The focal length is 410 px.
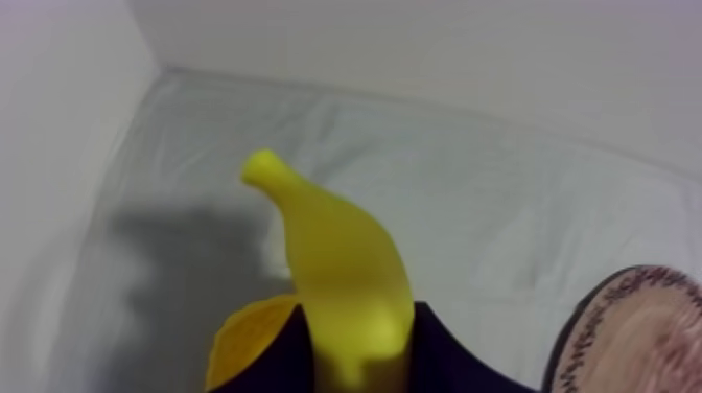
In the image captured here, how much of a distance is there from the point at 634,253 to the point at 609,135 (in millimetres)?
162

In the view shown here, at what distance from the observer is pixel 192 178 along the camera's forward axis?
45.6 cm

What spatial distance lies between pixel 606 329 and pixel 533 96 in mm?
294

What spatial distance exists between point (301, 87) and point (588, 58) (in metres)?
0.353

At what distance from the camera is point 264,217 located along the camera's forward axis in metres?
0.438

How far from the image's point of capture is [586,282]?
1.357 feet

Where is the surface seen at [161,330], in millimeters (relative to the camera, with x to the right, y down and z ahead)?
(-207, 143, 390)

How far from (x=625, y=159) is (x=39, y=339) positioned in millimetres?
800

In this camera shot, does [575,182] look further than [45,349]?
Yes

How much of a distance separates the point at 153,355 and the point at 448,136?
42.9 cm

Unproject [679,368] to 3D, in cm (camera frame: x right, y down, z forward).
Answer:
(43.3, 22.2, 36.4)

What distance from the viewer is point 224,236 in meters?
0.429

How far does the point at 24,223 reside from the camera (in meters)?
0.319

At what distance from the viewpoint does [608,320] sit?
0.391 m

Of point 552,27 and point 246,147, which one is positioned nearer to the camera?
point 552,27

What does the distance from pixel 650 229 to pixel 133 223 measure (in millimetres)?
674

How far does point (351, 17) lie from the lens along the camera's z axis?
40.0 centimetres

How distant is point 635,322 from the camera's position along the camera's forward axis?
391 millimetres

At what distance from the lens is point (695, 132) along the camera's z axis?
1.316 feet

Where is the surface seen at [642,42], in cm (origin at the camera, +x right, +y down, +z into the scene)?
(31.0, -16.7, 32.1)

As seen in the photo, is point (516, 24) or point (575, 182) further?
point (575, 182)
